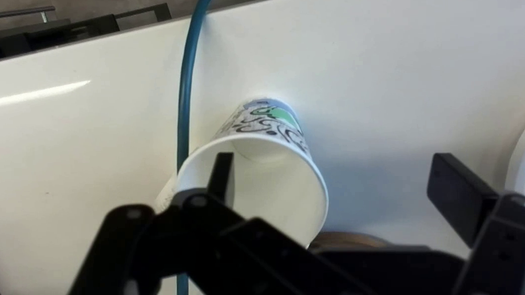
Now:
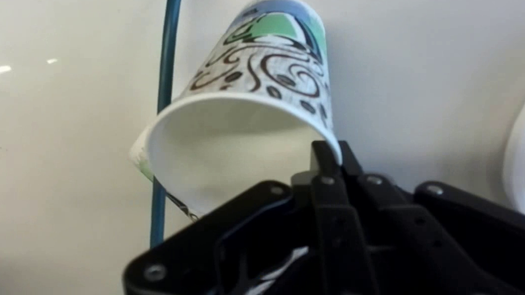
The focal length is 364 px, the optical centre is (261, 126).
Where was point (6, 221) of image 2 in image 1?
[55, 255]
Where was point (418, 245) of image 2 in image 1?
on the gripper
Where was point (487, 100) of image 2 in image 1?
[485, 134]
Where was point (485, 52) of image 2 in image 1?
[479, 91]
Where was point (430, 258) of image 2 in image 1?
on the gripper
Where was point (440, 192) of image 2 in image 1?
on the gripper
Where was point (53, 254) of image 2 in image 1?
hidden
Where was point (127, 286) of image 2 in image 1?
on the gripper
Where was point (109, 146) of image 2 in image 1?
[139, 188]
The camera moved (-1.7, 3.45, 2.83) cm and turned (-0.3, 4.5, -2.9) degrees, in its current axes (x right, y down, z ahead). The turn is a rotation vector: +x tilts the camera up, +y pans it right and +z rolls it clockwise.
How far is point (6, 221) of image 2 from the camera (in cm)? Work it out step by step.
In image 1: (55, 255)
Lens distortion: small
With the camera's turn undone = (55, 255) rotated by (0.3, -4.5, 2.9) degrees = (9, 247)
Disparity in y = 247 - 221 = 26 px
Pixels from centre = 247 - 126 = 121 px
Depth = (focal length * move down - pixels from centre * move ahead) / disparity = (364 * 3.45 - 121 * 2.83) / 26 = (1255.8 - 342.43) / 26 = 913.37 / 26 = 35.1 cm
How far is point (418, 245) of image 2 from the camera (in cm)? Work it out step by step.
In image 1: it moves with the camera, so can't triangulate
Depth ≈ 8.8 cm
